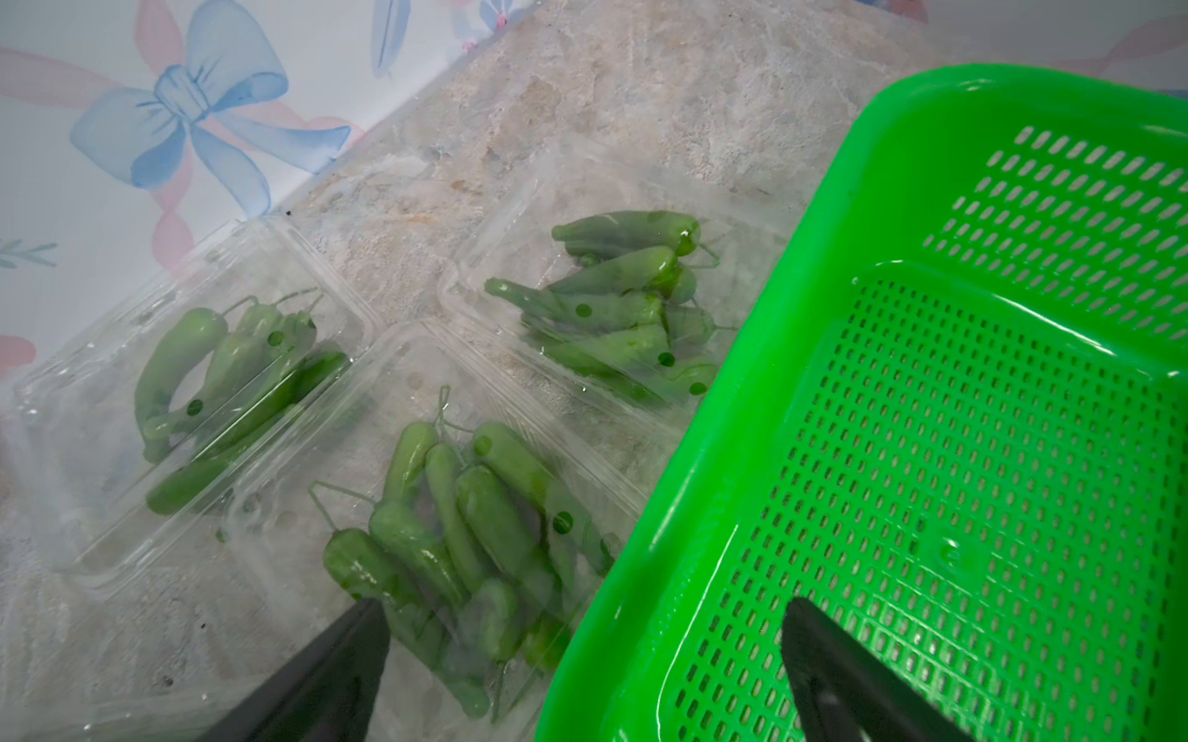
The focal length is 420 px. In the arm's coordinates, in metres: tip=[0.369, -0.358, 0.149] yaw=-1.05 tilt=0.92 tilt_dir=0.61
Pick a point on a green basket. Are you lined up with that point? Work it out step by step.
Green basket: pixel (693, 513)
Where the gripper would land if lowered straight down: (597, 607)
Offset right in the image: about 0.032 m
Offset up in the image: about 0.026 m
Image right, in the arm's axes = (cos(yaw), sin(yaw)) = (cos(-1.05), sin(-1.05)) = (0.498, -0.867)
Image up, in the arm's axes = (-sin(yaw), cos(yaw)) = (0.867, 0.498)
Move = offset right * image right + offset up * image up = 0.032 * (0.498, -0.867) + 0.026 * (0.867, 0.498) = (0.038, -0.015) m
New position = tip + move = (0.369, -0.358) + (0.038, -0.015) = (0.407, -0.373) m
Length of the move = sqrt(0.038^2 + (-0.015)^2) = 0.041 m
Lined up (within 0.02 m)? 0.041 >= 0.02, so no
